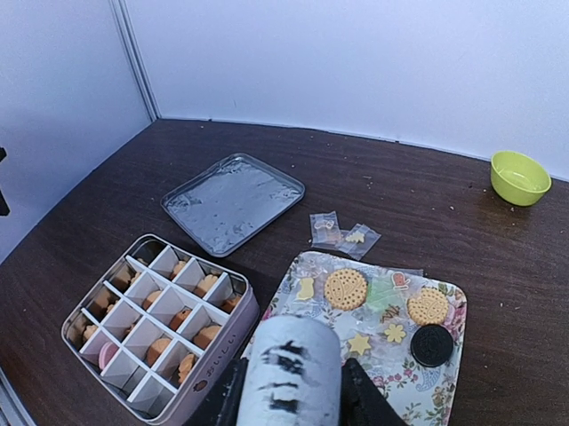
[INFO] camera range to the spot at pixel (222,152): 0.603 m
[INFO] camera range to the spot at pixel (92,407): 0.248 m
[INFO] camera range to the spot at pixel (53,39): 0.477 m
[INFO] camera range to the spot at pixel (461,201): 0.421 m
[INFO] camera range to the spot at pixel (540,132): 0.421 m
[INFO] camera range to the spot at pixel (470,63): 0.416 m
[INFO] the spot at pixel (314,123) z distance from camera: 0.647 m
